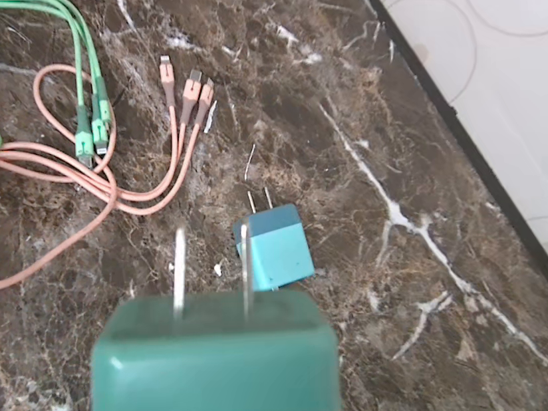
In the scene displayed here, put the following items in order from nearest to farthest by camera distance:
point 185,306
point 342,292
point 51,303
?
point 185,306 → point 51,303 → point 342,292

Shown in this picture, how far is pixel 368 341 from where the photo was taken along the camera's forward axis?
0.324m

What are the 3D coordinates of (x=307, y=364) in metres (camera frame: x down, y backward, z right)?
(0.023, -0.071, 0.005)

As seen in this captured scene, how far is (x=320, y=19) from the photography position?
384 mm

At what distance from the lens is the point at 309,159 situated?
34.4cm

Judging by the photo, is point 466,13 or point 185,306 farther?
point 466,13

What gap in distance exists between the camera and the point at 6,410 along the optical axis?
0.755 feet

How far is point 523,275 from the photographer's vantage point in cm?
39.4

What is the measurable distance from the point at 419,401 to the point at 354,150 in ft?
0.570

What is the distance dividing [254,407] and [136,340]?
0.021 meters

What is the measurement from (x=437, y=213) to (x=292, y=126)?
135mm

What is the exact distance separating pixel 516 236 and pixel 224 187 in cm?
25.5

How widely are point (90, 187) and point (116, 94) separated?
0.233 ft

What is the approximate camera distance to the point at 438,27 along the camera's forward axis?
1.379ft

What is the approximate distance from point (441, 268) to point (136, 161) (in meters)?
0.241

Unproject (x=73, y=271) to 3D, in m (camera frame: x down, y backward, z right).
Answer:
(0.037, -0.260, -0.122)

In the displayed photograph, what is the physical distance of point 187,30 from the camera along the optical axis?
0.331 m

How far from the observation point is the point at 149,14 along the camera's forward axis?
1.058 ft

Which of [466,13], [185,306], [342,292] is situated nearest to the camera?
[185,306]

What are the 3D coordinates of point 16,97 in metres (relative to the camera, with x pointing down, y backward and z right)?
(-0.066, -0.271, -0.168)

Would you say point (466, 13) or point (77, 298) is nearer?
point (77, 298)

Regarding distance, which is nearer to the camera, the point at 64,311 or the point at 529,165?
the point at 64,311

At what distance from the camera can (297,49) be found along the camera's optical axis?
36.6cm
